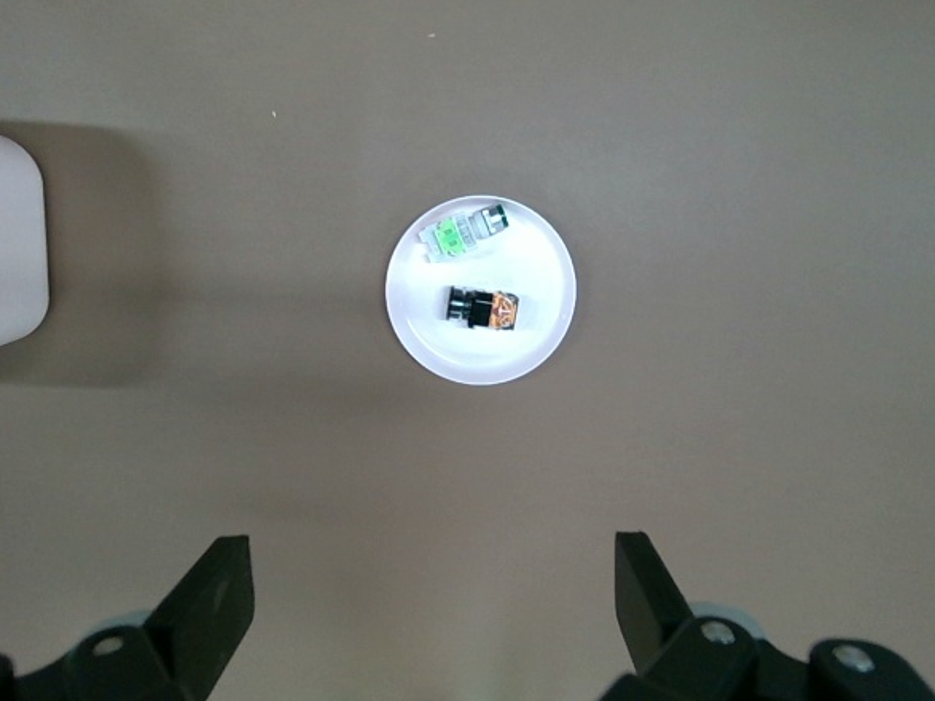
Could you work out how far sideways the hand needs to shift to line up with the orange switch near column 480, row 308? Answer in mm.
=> right by 21
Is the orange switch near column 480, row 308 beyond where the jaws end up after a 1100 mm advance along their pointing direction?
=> no
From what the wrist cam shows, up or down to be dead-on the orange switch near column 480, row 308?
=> up
